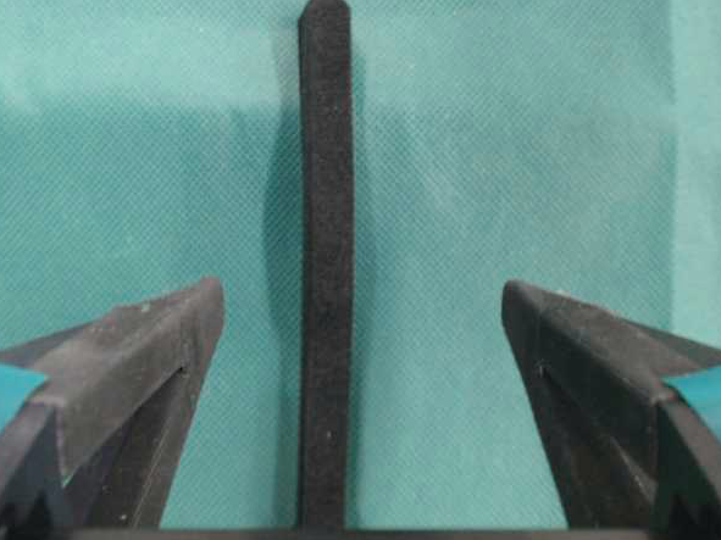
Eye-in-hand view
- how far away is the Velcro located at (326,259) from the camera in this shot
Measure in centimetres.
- 19cm
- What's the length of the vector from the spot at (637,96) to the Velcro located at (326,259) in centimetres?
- 9cm
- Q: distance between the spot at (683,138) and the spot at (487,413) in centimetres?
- 9cm
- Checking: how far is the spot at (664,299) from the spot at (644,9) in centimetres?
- 8cm
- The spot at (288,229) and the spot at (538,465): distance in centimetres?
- 9cm
